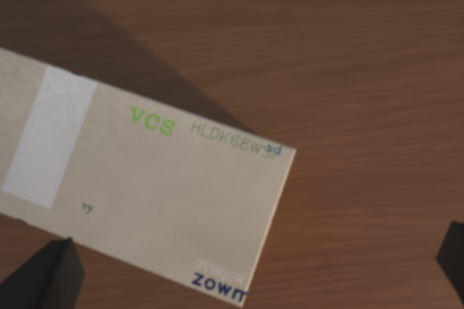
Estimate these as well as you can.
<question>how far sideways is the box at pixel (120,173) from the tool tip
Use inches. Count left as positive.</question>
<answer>2.1</answer>
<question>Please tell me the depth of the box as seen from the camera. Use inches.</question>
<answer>6.3</answer>
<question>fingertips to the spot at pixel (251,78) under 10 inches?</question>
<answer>yes</answer>
